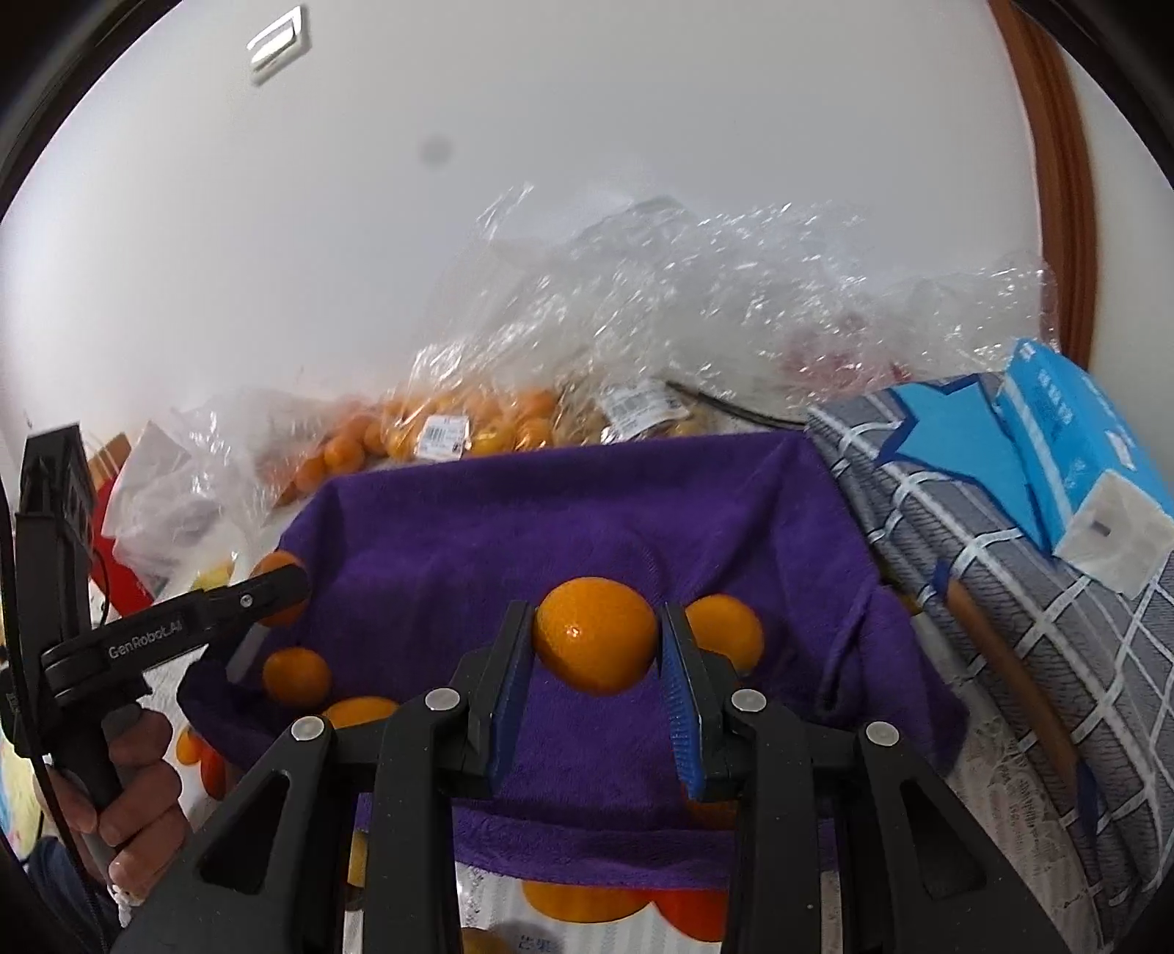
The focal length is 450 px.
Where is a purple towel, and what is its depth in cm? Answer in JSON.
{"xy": [417, 558], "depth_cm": 26.0}
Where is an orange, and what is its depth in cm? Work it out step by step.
Pixel: (593, 624)
Edges: (536, 611), (652, 657)
Apparent size = √((652 - 536)² + (657 - 611)²) = 125 px
True size ≈ 3.1 cm
Distance = focal length × true size / apparent size = 450 × 3.1 / 125 = 11.2 cm
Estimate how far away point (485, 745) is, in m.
0.068
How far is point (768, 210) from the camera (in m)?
0.309
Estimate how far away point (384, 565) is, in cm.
26.1
